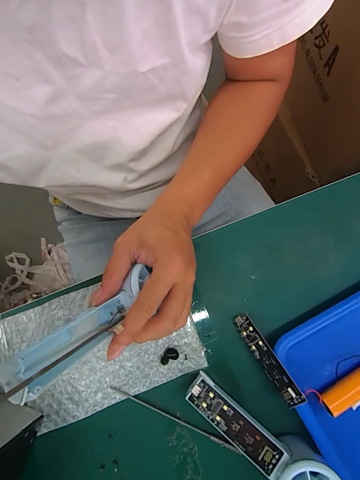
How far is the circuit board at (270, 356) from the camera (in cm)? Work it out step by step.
Endpoints: (238, 315), (299, 405)
True span ≈ 10.9 cm
Span in pixels = √((299 − 238)² + (405 − 315)²) = 109 px
Focal length ≈ 260 px
Distance = focal length × true span ÷ span in pixels = 260 × 10.9 ÷ 109 = 26.0 cm
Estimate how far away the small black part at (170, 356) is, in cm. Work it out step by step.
Endpoints: (160, 362), (179, 353)
True span ≈ 2.2 cm
Span in pixels = √((179 − 160)² + (362 − 353)²) = 21 px
Distance = focal length × true span ÷ span in pixels = 260 × 2.2 ÷ 21 = 27.2 cm
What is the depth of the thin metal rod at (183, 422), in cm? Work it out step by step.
Endpoints: (110, 386), (240, 452)
True span ≈ 14.9 cm
Span in pixels = √((240 − 110)² + (452 − 386)²) = 146 px
Distance = focal length × true span ÷ span in pixels = 260 × 14.9 ÷ 146 = 26.5 cm
